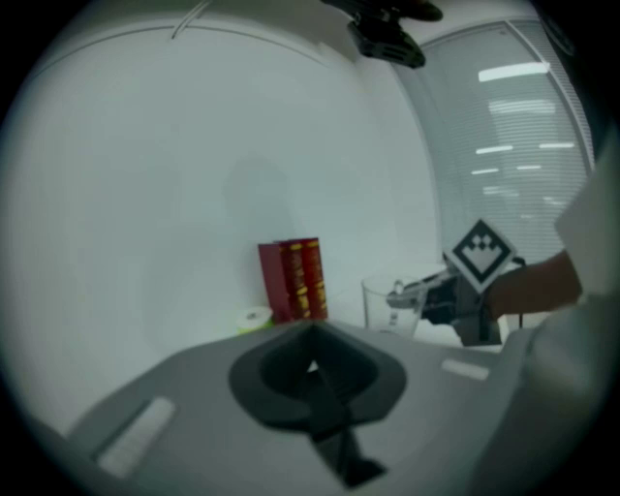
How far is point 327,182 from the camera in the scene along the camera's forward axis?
21.92 inches

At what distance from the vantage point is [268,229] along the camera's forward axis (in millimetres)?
431

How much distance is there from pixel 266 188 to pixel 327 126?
444 millimetres

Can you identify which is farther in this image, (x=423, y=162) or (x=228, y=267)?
(x=423, y=162)

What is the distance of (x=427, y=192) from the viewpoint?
744 mm

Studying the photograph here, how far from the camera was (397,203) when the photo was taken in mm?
918

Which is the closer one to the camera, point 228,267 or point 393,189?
point 228,267

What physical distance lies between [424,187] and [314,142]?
2.463 ft

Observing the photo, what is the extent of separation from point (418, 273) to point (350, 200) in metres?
0.560

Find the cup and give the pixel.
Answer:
(387, 303)

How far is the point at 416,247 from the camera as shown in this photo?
0.865 m

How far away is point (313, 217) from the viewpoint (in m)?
0.526

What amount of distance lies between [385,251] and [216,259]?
868mm

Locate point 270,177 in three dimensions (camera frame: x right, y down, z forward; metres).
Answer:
(-0.126, -0.221, 0.424)

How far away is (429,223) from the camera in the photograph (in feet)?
2.531

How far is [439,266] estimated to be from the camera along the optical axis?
0.734 metres

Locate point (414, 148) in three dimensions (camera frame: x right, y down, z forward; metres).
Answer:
(0.682, -0.658, 0.734)

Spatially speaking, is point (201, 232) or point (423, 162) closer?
point (201, 232)
